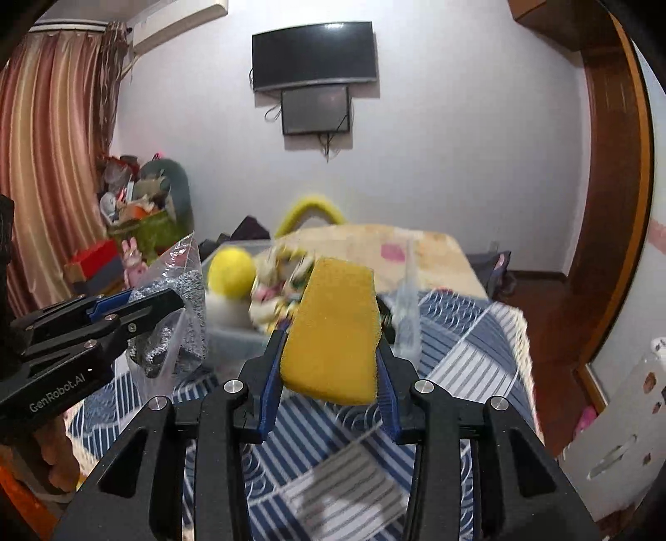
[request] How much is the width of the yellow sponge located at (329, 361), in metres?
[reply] roughly 0.04 m
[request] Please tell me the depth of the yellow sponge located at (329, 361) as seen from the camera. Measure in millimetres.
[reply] roughly 92 mm
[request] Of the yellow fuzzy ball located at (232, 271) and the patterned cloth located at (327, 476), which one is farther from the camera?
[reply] the yellow fuzzy ball
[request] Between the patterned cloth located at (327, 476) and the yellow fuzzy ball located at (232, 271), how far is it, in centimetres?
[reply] roughly 19 cm
